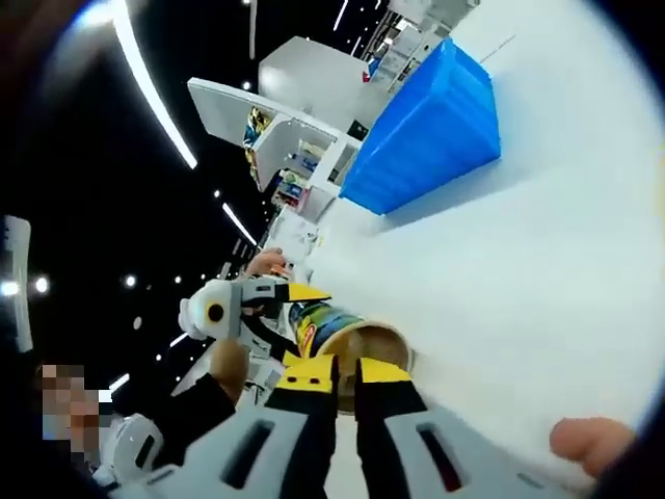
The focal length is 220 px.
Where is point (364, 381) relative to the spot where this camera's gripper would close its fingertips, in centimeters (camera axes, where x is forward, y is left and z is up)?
(-4.9, 0.3, 0.1)

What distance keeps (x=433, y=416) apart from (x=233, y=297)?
10.20 inches

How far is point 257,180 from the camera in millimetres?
1406

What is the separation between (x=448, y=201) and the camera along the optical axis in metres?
0.185

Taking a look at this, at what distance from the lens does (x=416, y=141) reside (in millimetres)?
159

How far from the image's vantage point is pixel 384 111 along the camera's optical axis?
0.304 meters

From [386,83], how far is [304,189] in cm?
204.7

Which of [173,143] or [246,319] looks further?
[173,143]

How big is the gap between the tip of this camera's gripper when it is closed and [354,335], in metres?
0.030

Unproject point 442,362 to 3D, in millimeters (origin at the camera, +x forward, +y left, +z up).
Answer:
(113, -61, -70)

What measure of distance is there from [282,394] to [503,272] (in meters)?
0.125

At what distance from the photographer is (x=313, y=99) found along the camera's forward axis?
2.528 m

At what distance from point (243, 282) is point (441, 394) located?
260 millimetres

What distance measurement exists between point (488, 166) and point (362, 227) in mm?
289

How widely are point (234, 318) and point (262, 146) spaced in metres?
1.096

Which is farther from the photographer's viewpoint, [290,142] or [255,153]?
[290,142]

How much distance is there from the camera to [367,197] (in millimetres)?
285

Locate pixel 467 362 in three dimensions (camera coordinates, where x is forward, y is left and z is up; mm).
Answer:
(96, -68, -63)

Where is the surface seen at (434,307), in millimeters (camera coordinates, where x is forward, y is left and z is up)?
(146, -66, -42)

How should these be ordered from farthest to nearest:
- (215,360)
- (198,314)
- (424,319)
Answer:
1. (215,360)
2. (198,314)
3. (424,319)

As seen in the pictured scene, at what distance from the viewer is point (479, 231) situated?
0.133 m

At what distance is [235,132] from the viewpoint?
56.09 inches

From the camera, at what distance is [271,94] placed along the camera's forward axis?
262.2 cm

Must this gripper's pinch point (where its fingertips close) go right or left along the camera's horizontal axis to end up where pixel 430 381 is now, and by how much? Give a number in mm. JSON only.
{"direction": "right", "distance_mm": 43}

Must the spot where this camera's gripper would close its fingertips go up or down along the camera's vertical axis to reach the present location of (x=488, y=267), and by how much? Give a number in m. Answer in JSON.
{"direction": "up", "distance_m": 0.044}

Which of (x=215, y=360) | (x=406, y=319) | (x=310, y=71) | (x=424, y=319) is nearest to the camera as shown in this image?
(x=424, y=319)

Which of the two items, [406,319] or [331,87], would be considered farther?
[331,87]
